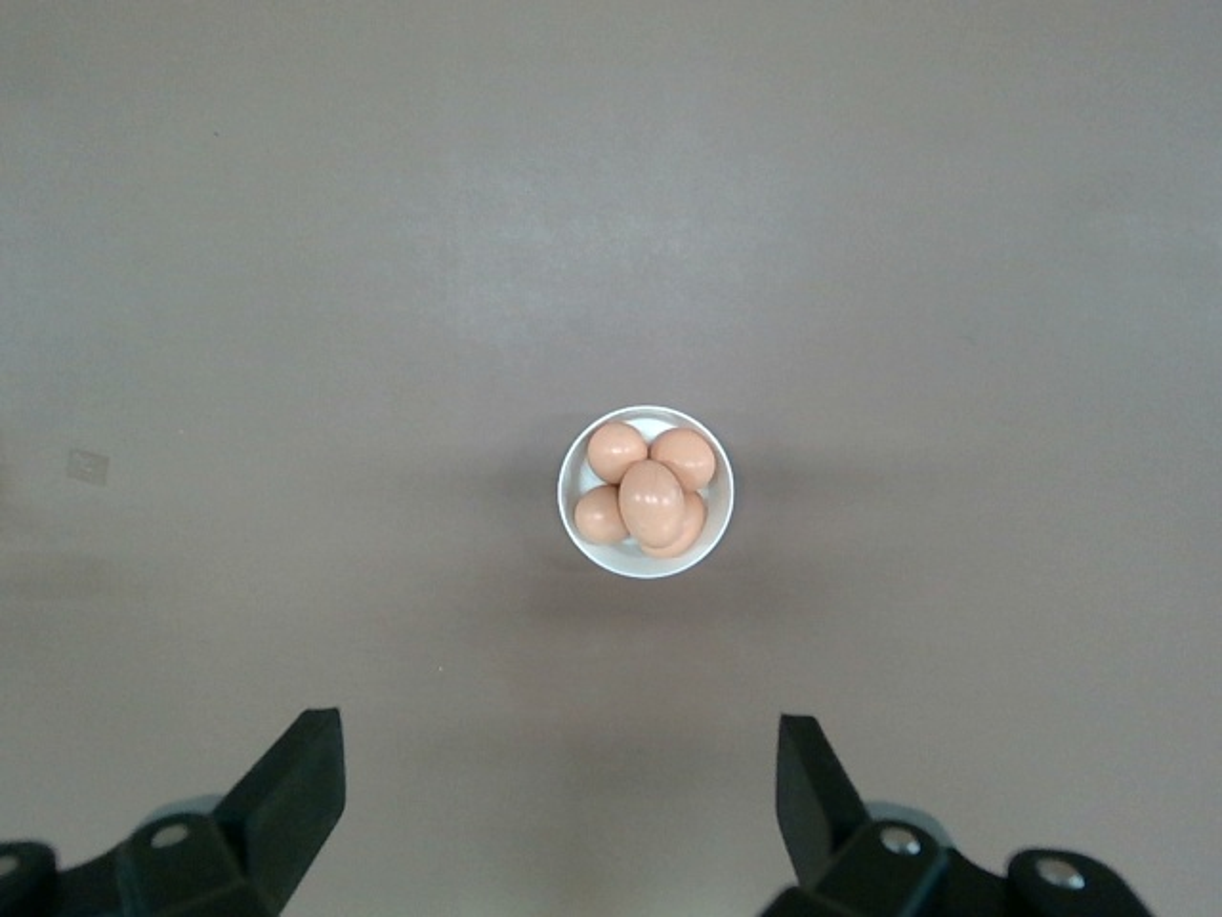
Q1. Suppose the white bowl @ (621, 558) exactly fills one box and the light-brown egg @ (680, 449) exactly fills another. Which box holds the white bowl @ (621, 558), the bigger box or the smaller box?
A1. The bigger box.

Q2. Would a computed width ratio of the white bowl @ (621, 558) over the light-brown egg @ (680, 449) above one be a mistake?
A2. No.

